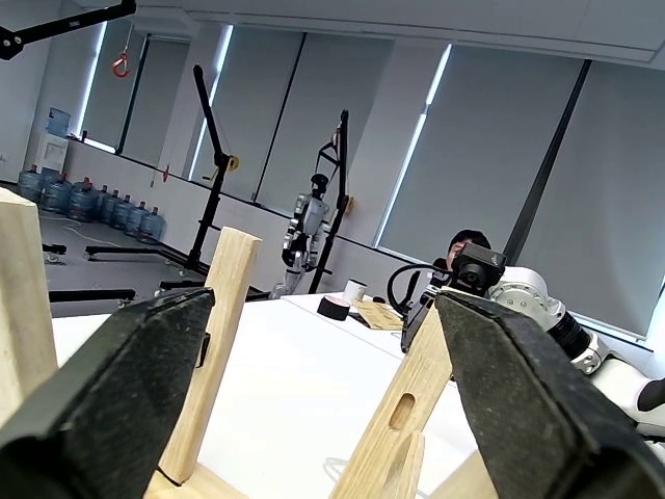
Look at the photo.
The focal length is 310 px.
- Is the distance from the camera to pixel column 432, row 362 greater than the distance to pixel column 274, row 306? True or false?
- false
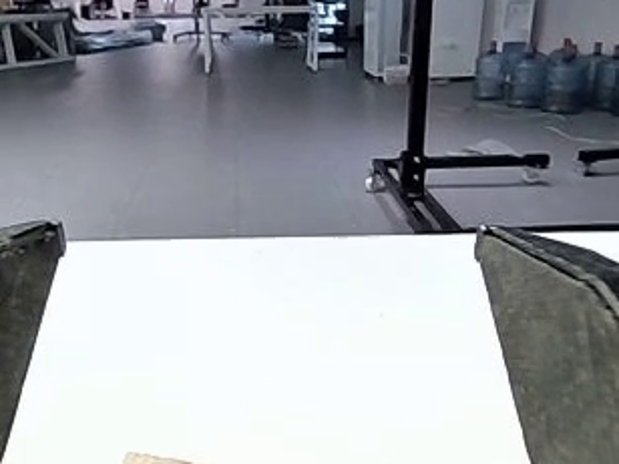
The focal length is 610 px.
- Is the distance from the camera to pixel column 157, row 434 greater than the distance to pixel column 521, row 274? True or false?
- true
